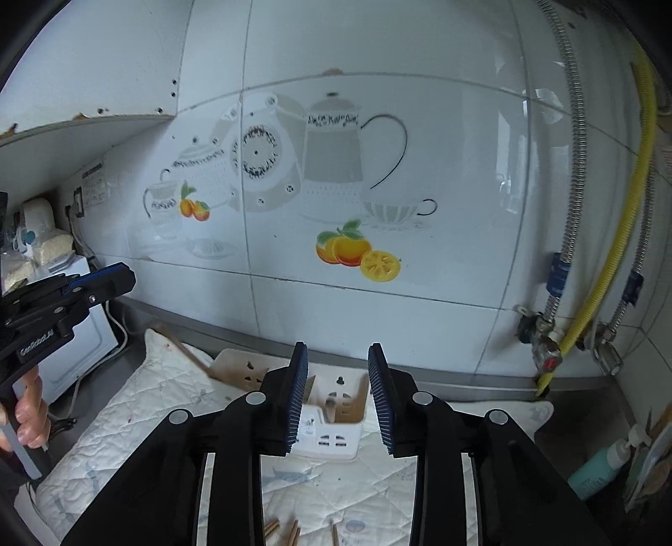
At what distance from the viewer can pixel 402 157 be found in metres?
0.23

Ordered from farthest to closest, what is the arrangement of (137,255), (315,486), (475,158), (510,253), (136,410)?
1. (137,255)
2. (136,410)
3. (315,486)
4. (510,253)
5. (475,158)

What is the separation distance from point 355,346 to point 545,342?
24.9 centimetres

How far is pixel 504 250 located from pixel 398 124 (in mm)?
177

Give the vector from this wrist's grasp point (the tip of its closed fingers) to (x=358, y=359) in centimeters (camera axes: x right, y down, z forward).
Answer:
(3.2, 6.9, 23.1)

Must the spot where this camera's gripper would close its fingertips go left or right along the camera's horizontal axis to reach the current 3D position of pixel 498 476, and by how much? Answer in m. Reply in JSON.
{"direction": "right", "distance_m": 0.041}

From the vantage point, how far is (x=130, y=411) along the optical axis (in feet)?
1.08

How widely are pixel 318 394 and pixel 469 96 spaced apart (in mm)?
393

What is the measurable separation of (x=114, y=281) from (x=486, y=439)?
218mm

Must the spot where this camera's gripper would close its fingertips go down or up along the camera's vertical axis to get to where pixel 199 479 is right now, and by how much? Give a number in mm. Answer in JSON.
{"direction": "down", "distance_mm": 22}

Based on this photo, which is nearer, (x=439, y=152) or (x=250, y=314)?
(x=439, y=152)

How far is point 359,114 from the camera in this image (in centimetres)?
22.4

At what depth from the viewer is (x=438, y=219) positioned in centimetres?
25.1

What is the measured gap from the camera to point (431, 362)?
0.33 meters

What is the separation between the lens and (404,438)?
6.6 centimetres

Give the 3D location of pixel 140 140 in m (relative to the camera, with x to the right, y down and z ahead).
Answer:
(-0.336, -0.252, 0.298)

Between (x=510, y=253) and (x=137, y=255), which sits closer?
(x=510, y=253)

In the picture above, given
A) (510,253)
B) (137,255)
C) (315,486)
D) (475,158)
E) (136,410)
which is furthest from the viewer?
(137,255)

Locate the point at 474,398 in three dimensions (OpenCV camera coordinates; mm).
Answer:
(199, 160, 305)

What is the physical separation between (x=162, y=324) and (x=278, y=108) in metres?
0.45

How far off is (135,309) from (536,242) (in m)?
0.74

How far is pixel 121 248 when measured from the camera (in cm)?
42.6

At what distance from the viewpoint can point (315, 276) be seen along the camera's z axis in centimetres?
32.1

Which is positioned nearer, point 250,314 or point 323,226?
point 323,226

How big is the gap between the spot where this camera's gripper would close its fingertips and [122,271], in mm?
160

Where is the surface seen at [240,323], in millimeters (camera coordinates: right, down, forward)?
(-154, 61, 398)

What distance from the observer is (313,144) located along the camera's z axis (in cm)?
25.1
